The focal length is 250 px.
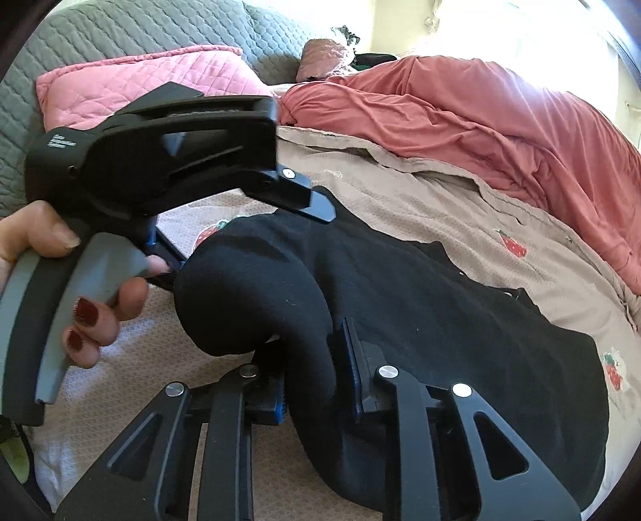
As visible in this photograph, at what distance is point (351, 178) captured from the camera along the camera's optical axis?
0.370 m

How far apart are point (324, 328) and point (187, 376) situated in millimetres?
103

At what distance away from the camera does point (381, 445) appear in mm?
93

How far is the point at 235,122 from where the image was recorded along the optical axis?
0.067m

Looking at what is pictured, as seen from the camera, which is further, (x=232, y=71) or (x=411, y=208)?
(x=232, y=71)

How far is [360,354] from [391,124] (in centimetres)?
49.4

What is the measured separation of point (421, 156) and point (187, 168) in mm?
468

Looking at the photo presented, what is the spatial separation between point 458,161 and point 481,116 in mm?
135

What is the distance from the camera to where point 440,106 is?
0.426m

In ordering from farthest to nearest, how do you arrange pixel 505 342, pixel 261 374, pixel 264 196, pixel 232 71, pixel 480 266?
pixel 232 71
pixel 480 266
pixel 505 342
pixel 264 196
pixel 261 374

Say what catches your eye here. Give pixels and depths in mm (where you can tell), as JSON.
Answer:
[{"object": "pink pillow", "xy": [140, 88]}, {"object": "black garment", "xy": [440, 320], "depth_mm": 158}, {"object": "grey quilted headboard", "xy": [120, 32]}]

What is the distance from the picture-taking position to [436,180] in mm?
415

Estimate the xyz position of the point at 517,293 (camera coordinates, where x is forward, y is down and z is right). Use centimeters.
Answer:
(21.0, 3.4, 22.5)

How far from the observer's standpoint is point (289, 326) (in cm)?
8.6

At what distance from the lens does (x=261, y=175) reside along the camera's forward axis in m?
0.094

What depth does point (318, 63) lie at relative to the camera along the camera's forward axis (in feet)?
2.582

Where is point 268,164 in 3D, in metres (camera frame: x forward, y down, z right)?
(0.091, -0.039, -0.020)
